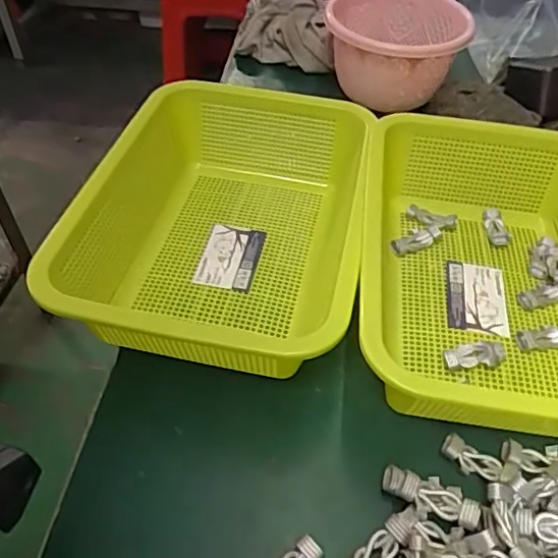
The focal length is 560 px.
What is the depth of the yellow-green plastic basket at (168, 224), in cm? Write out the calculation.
Endpoints: (33, 255), (351, 318)
Actual size ≈ 24.4 cm
Size in pixels = √((351 - 33)² + (318 - 255)²) = 324 px
Distance from the camera = focal length · actual size / size in pixels = 560 · 24.4 / 324 = 42.2 cm
